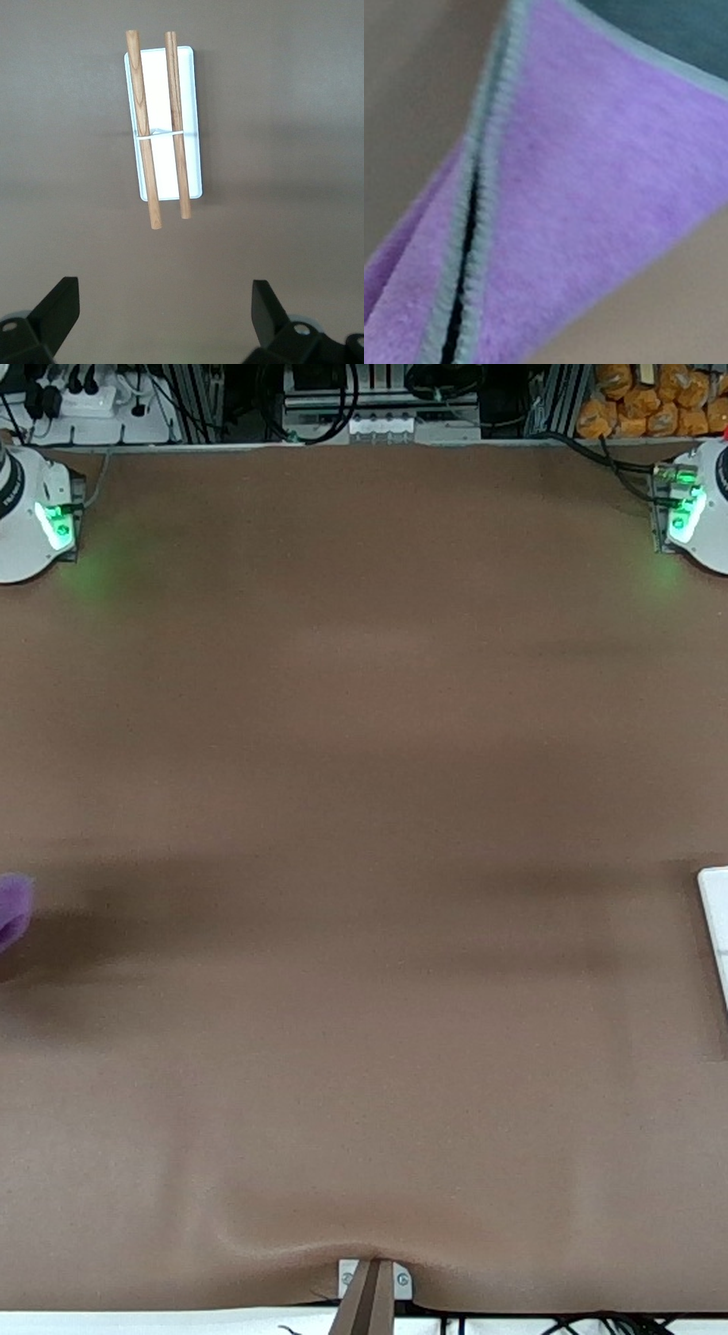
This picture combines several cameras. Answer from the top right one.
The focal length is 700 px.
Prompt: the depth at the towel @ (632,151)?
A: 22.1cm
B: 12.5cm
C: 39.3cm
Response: A

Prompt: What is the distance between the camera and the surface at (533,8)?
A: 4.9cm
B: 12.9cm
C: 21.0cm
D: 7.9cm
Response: C

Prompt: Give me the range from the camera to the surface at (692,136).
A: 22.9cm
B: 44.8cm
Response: A

